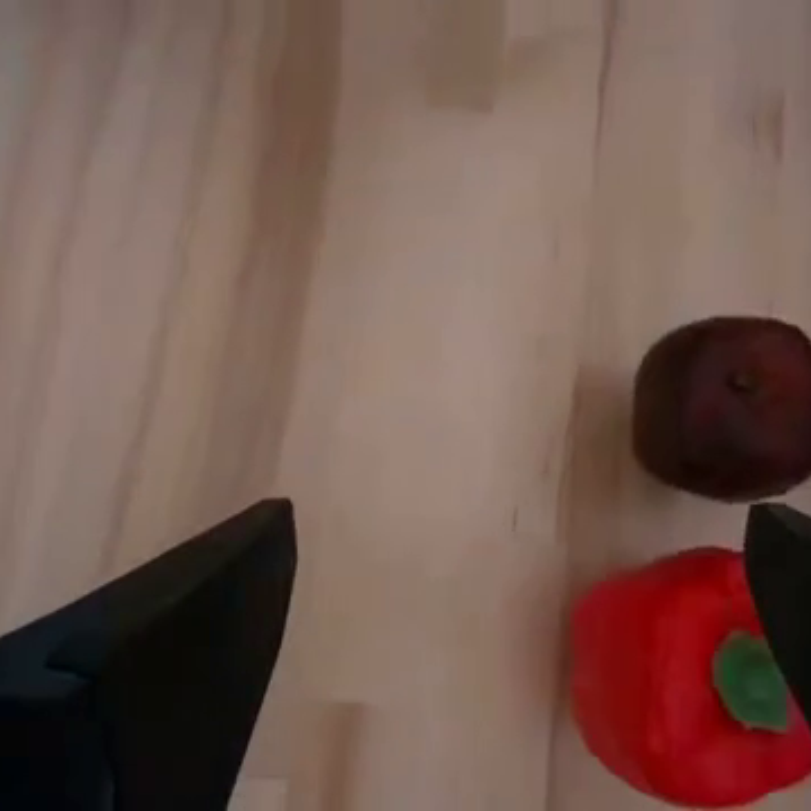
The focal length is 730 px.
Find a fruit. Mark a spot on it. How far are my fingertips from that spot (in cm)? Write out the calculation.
Where the fingertips would meet: at (535, 540), depth ≈ 11.0 cm
Fruit: at (728, 393), depth ≈ 23.2 cm
Ahead = object depth − fingertip depth = 23.2 − 11.0 = 12.2 cm
Right of the fingertips ≈ 7.3 cm
Down from the fingertips ≈ -2.5 cm
Total distance = √(ahead² + right² + down²) = √(12.2² + 7.3² + (-2.5)²) = 14.4 cm
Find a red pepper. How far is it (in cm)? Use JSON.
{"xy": [683, 708], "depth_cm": 20.4}
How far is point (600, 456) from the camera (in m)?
0.293
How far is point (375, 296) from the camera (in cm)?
28.8
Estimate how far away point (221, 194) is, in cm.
28.3
